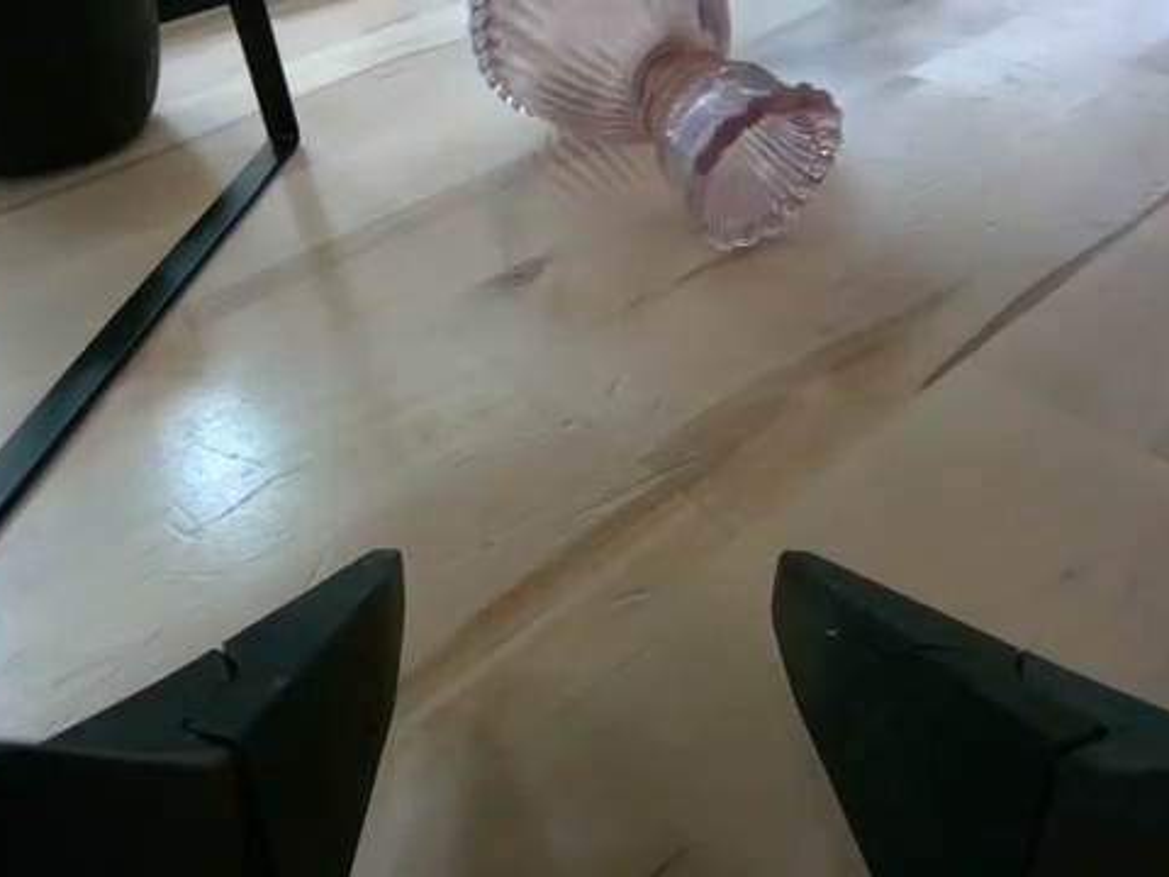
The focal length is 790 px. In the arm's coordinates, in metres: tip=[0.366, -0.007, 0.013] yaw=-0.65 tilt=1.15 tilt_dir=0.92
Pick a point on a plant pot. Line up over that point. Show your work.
Plant pot: pixel (13, 81)
Where the gripper would land: (588, 626)
Gap right in the picture ≈ -0.157 m
Gap up in the picture ≈ 0.168 m
Picture right, in the arm's axes = (cos(yaw), sin(yaw)) = (cos(-0.65), sin(-0.65)) = (0.796, -0.605)
Picture up, in the arm's axes = (-sin(yaw), cos(yaw)) = (0.605, 0.796)
Move = gap right · picture right + gap up · picture up = -0.157 · (0.796, -0.605) + 0.168 · (0.605, 0.796) = (-0.023, 0.229) m
New position = tip + move = (0.366, -0.007) + (-0.023, 0.229) = (0.343, 0.222) m
Distance to move = √((-0.023)² + 0.229²) = 0.230 m
Lined up before the move (within 0.02 m)? 0.230 ≥ 0.02, so no
